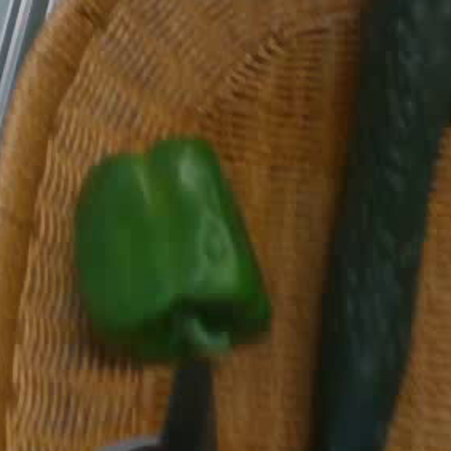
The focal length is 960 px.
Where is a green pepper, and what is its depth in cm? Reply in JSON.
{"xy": [171, 250], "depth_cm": 35.7}
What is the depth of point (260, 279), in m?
0.37
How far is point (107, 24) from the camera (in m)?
0.42
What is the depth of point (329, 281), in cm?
36.6
